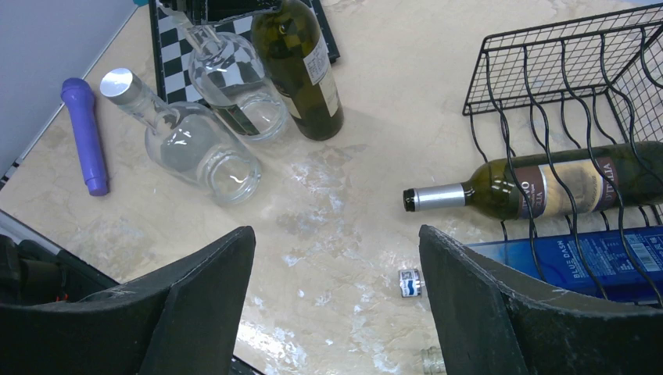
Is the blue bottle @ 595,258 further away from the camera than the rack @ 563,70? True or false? false
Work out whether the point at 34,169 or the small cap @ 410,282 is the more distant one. the point at 34,169
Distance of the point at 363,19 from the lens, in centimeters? 58.5 cm
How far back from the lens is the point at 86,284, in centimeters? 49.9 cm
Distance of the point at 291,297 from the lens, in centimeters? 45.3 cm
